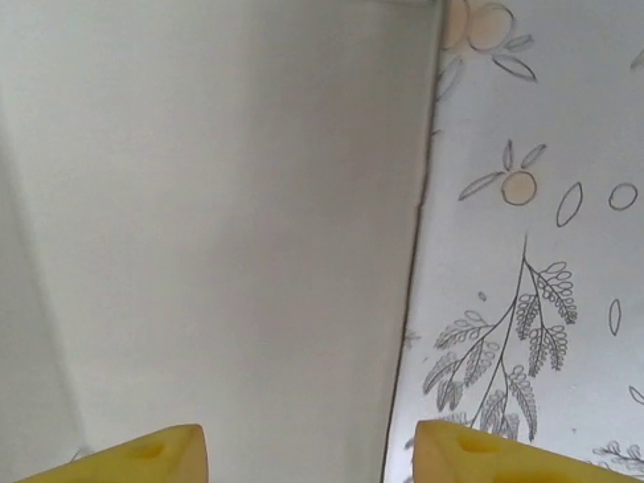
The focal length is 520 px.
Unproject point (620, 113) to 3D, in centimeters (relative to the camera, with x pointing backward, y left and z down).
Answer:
(-11.4, -6.5, -2.8)

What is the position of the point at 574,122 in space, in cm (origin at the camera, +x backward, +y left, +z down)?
(-11.7, -5.6, -2.7)

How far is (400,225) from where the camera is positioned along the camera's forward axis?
13.8cm

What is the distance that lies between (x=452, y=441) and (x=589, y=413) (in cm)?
9.1

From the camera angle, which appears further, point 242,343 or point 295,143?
point 242,343

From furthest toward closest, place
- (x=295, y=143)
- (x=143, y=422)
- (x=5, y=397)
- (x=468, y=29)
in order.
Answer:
1. (x=143, y=422)
2. (x=5, y=397)
3. (x=295, y=143)
4. (x=468, y=29)

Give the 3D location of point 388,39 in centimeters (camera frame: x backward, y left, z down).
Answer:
(-11.9, -1.5, -4.6)

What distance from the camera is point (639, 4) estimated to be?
0.105 meters

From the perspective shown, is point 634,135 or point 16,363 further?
point 16,363

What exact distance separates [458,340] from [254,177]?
74 mm

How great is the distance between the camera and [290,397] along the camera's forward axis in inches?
6.92

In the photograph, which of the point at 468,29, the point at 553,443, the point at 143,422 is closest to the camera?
the point at 468,29

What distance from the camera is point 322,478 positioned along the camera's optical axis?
0.625ft

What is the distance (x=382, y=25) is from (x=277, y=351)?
10.3 cm

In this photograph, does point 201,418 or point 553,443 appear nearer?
point 553,443

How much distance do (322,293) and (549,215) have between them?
2.56 inches

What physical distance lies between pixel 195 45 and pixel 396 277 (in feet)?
0.265

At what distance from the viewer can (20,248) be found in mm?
174

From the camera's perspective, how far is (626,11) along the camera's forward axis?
0.347ft

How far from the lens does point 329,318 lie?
0.157 meters

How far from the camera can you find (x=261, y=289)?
15.8cm

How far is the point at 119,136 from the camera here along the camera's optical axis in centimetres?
14.7

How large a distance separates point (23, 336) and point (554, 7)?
0.192 meters
